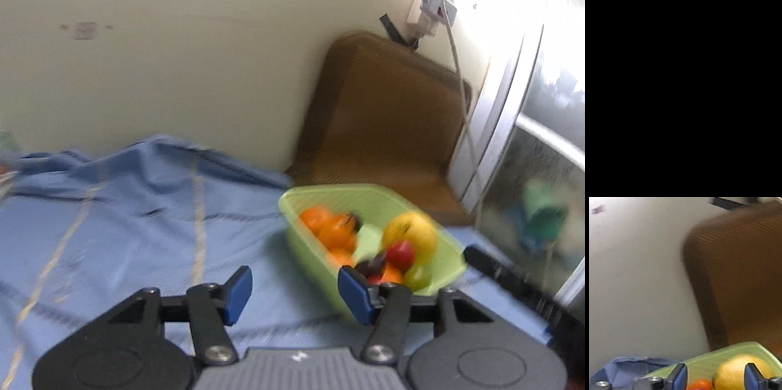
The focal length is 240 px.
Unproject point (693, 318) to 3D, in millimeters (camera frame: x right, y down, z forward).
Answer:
(16, 48, 461)

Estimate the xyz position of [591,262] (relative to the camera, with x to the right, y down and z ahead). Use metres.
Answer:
(-0.212, -0.071, 0.498)

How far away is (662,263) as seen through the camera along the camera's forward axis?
46.3 cm

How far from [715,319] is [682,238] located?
0.167m

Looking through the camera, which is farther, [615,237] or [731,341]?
[615,237]

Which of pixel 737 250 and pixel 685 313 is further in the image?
pixel 685 313

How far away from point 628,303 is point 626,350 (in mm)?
106

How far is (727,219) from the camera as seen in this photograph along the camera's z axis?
40.4cm

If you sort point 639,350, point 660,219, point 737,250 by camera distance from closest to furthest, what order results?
point 737,250, point 660,219, point 639,350

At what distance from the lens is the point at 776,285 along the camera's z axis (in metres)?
0.399

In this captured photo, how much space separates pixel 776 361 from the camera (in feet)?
0.672

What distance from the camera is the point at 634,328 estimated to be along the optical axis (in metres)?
0.491

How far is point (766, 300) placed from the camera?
40.5 cm

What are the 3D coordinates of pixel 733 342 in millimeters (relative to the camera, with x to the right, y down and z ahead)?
(90, 91, 430)

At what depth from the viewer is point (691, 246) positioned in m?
0.423

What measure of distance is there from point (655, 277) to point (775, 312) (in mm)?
240

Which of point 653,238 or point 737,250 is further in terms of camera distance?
point 653,238

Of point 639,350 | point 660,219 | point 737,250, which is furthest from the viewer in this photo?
point 639,350

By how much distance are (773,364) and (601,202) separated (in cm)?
47.1

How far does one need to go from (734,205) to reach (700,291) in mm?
177

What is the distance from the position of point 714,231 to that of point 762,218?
8.9cm

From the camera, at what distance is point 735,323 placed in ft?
1.393

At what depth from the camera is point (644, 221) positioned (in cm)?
46.2
